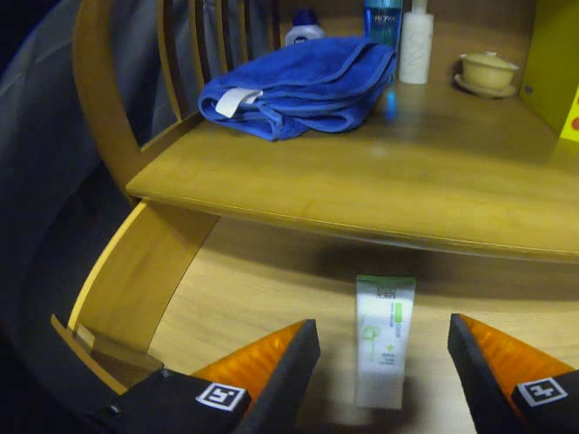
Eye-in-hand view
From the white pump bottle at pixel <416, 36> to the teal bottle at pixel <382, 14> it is 0.074 metres.
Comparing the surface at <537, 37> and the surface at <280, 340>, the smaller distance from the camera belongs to the surface at <280, 340>.
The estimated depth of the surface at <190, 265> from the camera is 0.342 metres.
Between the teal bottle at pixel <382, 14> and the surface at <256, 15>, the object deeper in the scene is the surface at <256, 15>.
